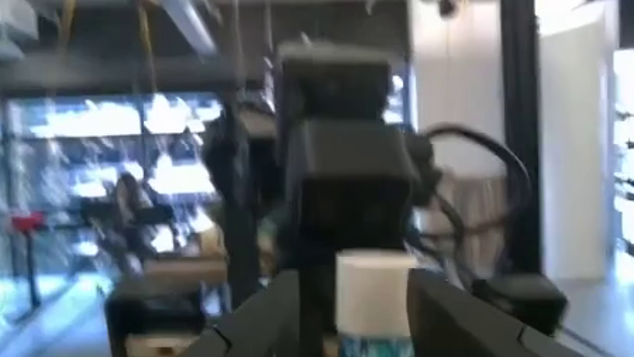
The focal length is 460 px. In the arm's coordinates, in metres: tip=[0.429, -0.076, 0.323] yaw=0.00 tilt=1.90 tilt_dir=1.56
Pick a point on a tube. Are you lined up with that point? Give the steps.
Tube: pixel (371, 336)
Where the gripper would land if lowered vertically: (359, 346)
Error right in the image ≈ 0.003 m
Error up in the image ≈ 0.004 m
Image right, in the arm's axes = (cos(yaw), sin(yaw)) = (cos(0.00), sin(0.00)) = (1.000, 0.000)
Image up, in the arm's axes = (-sin(yaw), cos(yaw)) = (0.000, 1.000)
Move = error right × image right + error up × image up = 0.003 × (1.000, 0.000) + 0.004 × (0.000, 1.000) = (0.003, 0.004) m
Goal = tip + move = (0.429, -0.076) + (0.003, 0.004) = (0.432, -0.072) m
Distance to move = √(0.003² + 0.004²) = 0.005 m
Lined up (within 0.02 m)? 0.005 < 0.02, so yes
